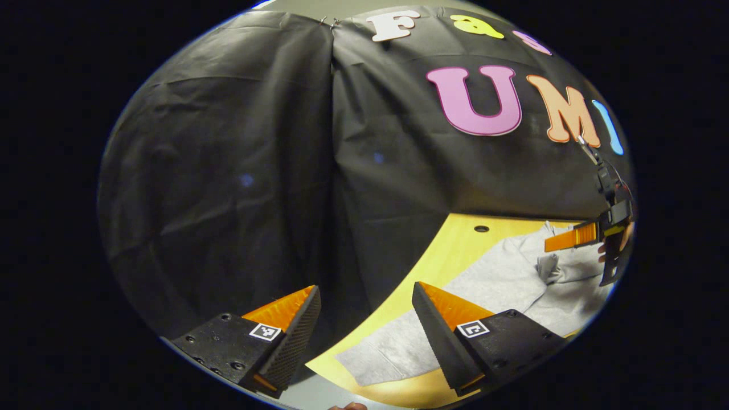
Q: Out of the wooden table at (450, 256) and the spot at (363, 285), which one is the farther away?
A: the spot at (363, 285)
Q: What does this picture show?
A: A fisheye view from a gripper with black and orange jaws shows a grey garment on a light wooden table, another gripper at the right, and a black cloth backdrop with colourful letters.
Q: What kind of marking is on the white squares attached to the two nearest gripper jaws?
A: Black-and-white fiducial-style patterns
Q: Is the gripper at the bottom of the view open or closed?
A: Open
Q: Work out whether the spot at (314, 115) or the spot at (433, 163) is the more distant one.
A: the spot at (433, 163)
